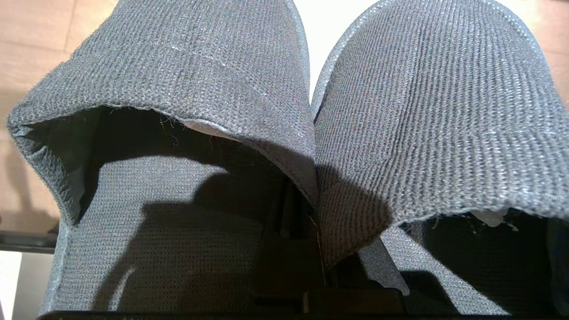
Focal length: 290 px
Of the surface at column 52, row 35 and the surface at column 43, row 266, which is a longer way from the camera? surface at column 52, row 35
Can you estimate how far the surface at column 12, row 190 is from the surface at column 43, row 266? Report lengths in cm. 35.9
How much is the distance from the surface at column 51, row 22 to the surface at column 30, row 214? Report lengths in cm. 38.4
